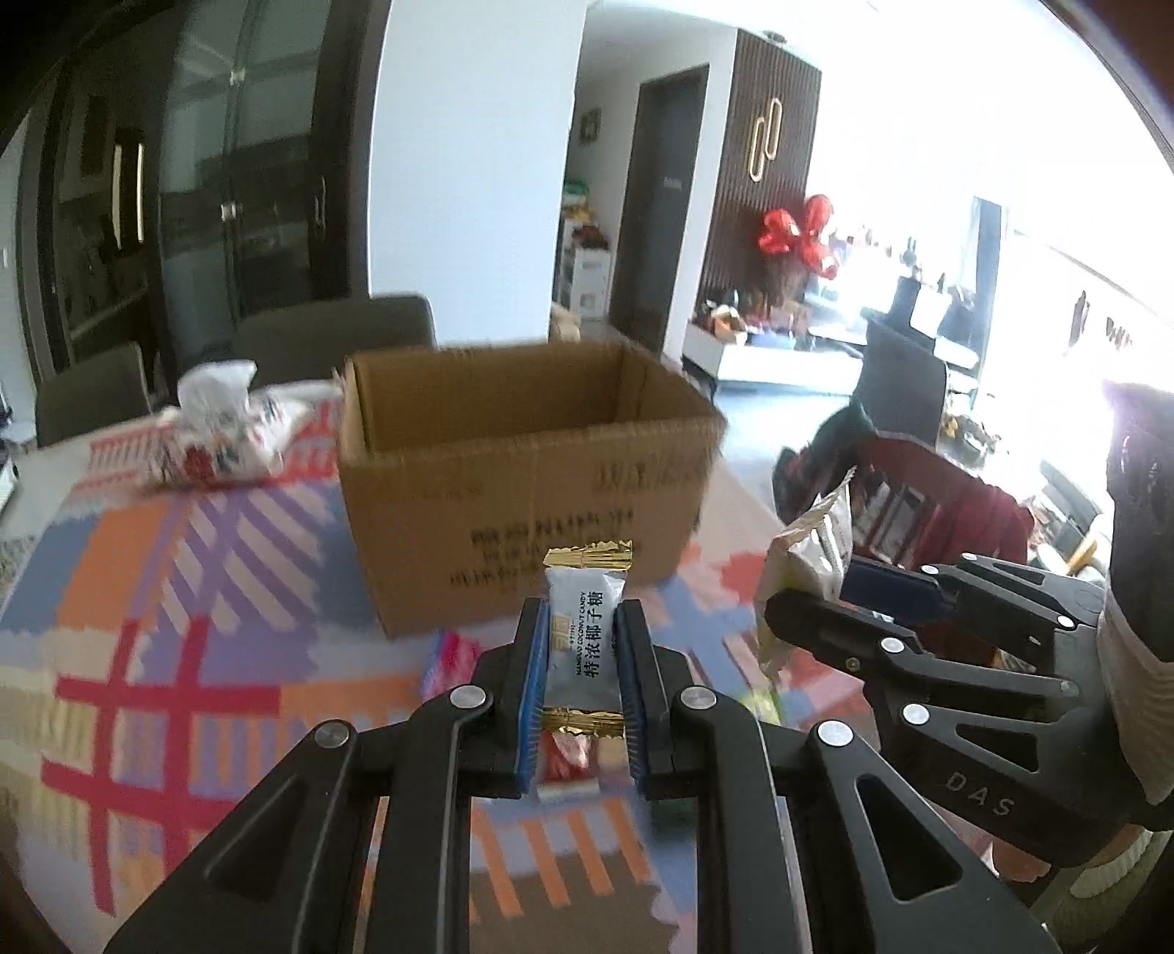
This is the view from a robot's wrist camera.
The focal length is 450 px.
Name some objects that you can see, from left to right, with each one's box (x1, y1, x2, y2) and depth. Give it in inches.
- dark gray chair: [233, 295, 435, 387], 23.9 in
- cardboard box: [339, 343, 725, 636], 8.6 in
- red snack packet: [536, 731, 599, 801], 8.5 in
- white cabinet: [558, 247, 611, 318], 131.4 in
- red balloon: [758, 208, 801, 255], 81.5 in
- red balloon: [797, 236, 839, 279], 79.7 in
- red balloon: [803, 194, 834, 241], 79.9 in
- red chair: [852, 434, 981, 567], 21.0 in
- dark gray chair: [854, 321, 947, 448], 44.1 in

